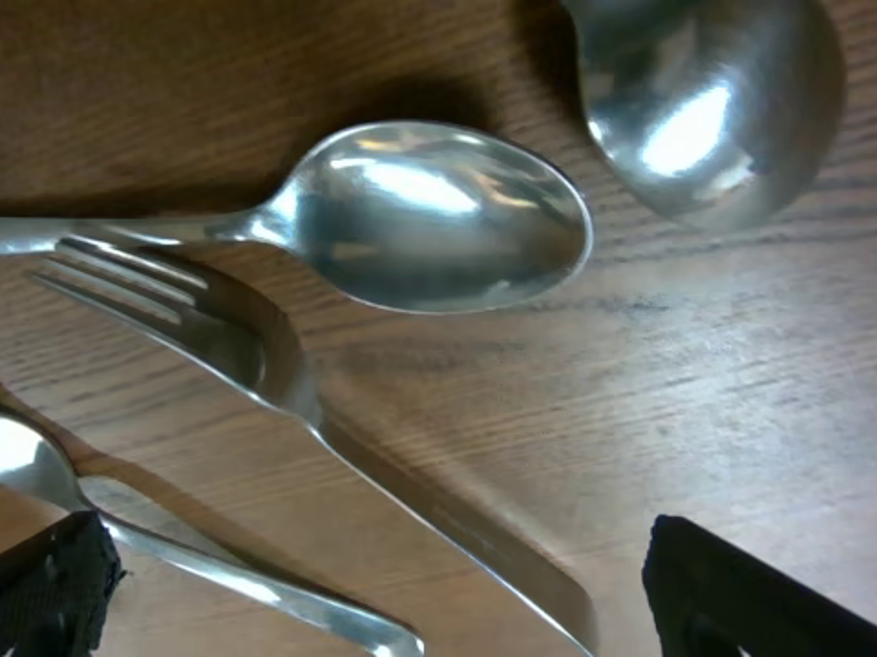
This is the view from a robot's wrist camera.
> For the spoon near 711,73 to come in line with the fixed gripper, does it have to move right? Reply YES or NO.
NO
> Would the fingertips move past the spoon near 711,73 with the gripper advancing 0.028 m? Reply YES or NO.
NO
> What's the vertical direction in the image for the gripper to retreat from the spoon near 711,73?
down
